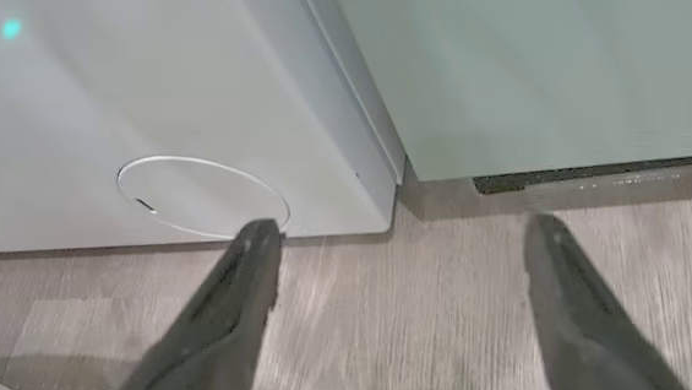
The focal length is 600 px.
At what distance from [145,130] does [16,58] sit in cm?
7.2

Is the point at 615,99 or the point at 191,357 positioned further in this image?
the point at 615,99

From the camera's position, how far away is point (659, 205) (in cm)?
38.9

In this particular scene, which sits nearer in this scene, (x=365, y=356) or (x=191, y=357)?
(x=191, y=357)

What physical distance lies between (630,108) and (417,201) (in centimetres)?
20.3

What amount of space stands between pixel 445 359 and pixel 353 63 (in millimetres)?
208

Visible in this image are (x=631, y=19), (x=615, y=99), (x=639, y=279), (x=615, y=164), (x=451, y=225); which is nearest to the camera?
(x=631, y=19)

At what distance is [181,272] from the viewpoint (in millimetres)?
504

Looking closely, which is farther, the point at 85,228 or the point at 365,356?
the point at 85,228

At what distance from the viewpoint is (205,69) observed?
0.920 feet

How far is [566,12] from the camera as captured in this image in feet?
0.748

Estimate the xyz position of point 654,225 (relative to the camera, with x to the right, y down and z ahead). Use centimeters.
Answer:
(20.5, 2.0, 38.4)

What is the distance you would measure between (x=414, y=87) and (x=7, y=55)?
195mm

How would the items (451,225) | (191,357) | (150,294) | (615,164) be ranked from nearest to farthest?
(191,357), (615,164), (451,225), (150,294)

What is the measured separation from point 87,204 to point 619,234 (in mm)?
366

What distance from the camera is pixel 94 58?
285 millimetres

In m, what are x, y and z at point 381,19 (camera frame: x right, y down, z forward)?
(0.015, -0.073, 0.243)

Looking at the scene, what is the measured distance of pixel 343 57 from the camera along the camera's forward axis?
0.894 ft

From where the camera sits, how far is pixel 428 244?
435 millimetres

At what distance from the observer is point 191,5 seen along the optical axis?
0.800 feet

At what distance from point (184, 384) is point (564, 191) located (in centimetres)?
38.5

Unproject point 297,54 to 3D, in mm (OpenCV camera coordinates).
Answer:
(-23, -67, 282)

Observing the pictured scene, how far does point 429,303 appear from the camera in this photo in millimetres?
413
